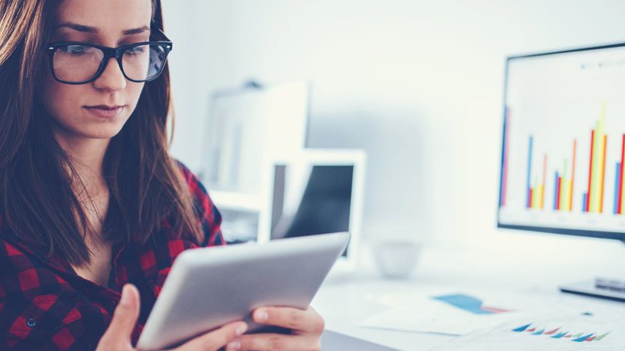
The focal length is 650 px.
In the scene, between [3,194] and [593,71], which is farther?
[593,71]

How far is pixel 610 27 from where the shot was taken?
1346 mm

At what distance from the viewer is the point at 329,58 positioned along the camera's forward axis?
1.95 metres

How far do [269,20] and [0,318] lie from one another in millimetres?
1561

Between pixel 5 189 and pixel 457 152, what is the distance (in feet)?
3.61

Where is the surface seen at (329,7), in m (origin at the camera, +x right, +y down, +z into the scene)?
(0.05, -0.51, 1.95)

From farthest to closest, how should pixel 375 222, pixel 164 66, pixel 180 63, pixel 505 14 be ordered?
1. pixel 180 63
2. pixel 375 222
3. pixel 505 14
4. pixel 164 66

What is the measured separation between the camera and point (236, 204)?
6.30 feet

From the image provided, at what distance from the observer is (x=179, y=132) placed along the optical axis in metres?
2.51

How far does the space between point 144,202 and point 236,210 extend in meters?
0.91

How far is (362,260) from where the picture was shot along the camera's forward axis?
5.21ft

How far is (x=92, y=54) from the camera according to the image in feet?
2.88

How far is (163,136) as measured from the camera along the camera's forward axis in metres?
1.11

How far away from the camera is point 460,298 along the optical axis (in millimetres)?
1114

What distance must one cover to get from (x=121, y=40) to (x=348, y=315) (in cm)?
53

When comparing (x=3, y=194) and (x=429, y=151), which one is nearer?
(x=3, y=194)

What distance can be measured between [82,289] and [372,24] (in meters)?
1.22

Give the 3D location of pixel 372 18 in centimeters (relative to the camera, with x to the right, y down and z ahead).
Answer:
(17, -45, 183)

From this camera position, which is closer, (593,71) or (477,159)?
(593,71)

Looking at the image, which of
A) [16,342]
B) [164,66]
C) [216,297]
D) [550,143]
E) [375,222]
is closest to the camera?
[216,297]

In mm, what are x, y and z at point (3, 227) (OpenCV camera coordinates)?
(-386, 65, 830)

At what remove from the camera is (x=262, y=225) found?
167cm

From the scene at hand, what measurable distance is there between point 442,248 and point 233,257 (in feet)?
3.78
